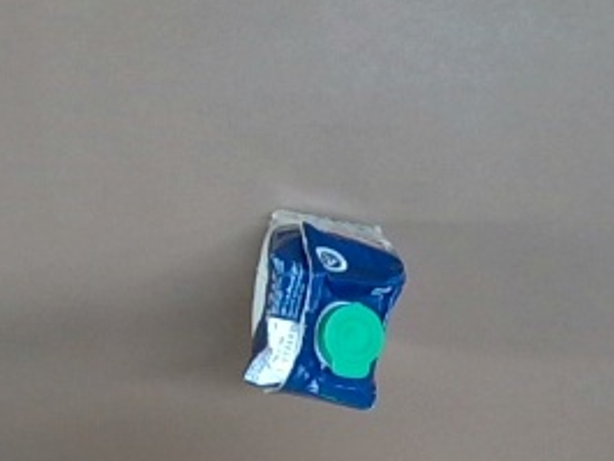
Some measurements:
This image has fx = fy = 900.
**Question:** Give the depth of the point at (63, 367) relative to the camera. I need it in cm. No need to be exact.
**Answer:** 63 cm.

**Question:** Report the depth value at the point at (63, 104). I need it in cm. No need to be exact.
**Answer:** 61 cm.

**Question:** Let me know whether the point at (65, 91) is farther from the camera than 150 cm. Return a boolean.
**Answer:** False

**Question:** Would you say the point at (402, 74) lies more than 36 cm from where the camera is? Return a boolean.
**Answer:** True

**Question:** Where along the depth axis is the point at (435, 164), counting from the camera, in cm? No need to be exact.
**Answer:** 62 cm.

